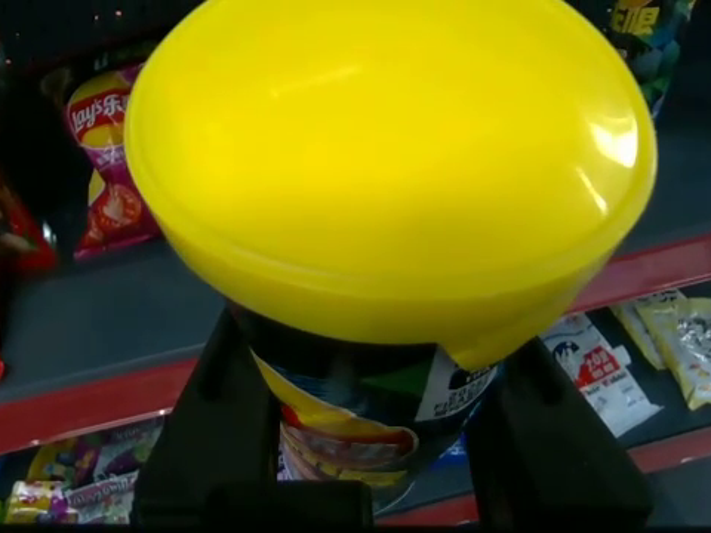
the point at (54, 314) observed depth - 0.41 m
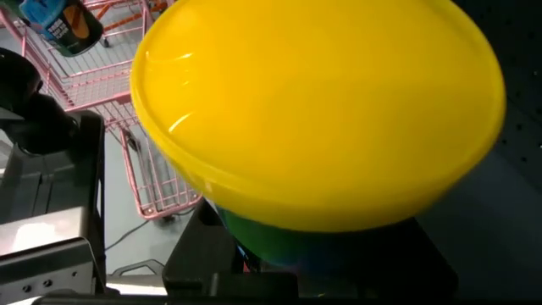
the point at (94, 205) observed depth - 0.42 m
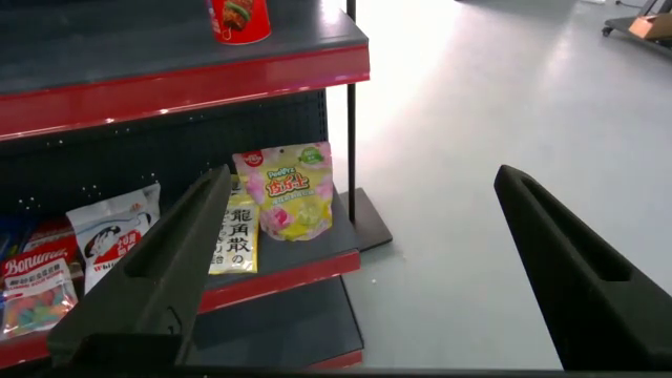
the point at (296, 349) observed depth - 0.96 m
